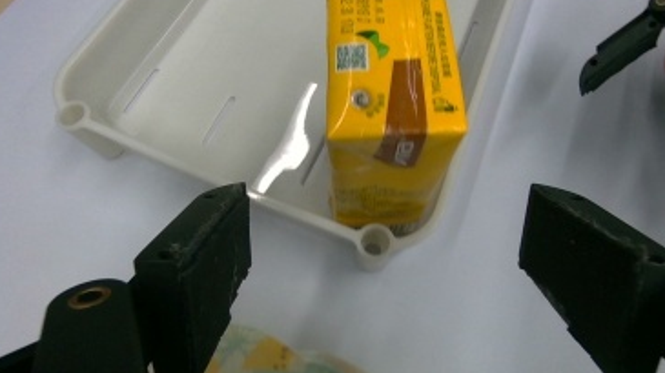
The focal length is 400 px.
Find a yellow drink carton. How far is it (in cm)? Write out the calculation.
Pixel: (396, 130)
Edges: (327, 102), (463, 102)
Apparent span = 463 - 327 = 136 px
True span ≈ 4.0 cm
Distance = focal length * true span / apparent span = 400 * 4.0 / 136 = 11.8 cm
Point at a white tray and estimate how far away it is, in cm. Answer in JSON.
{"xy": [192, 79], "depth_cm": 25.0}
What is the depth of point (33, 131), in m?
0.23
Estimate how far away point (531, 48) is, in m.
0.26
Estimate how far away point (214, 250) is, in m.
0.08
